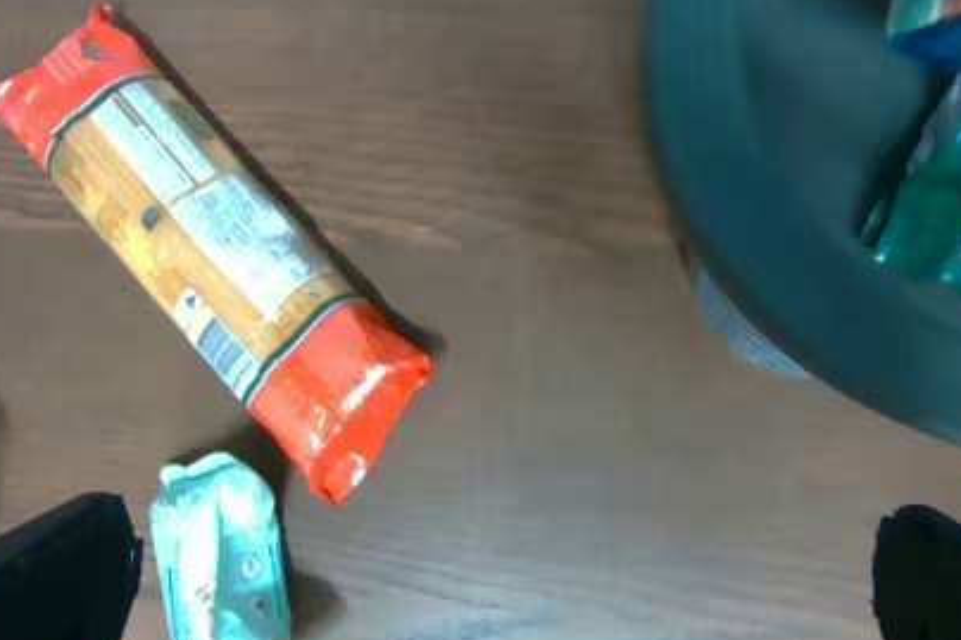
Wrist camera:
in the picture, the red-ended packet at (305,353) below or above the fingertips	above
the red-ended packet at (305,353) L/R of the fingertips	left
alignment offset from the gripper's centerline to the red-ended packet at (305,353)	left by 9.5 centimetres; down by 12.9 centimetres
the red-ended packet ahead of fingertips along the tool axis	24.4 centimetres
